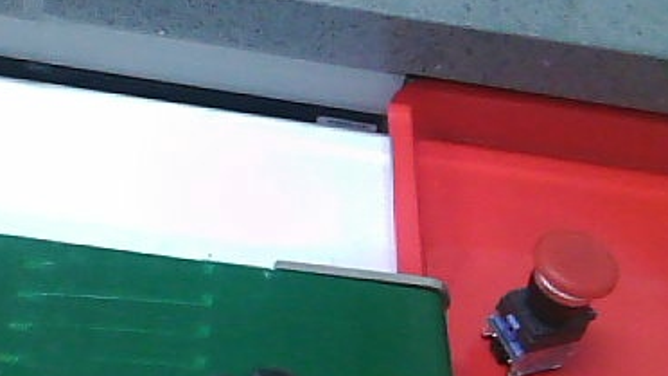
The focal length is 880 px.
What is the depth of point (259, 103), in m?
0.559
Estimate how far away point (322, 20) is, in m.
0.491
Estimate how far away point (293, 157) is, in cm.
53.6
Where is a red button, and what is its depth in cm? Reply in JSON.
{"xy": [577, 268], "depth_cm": 39.8}
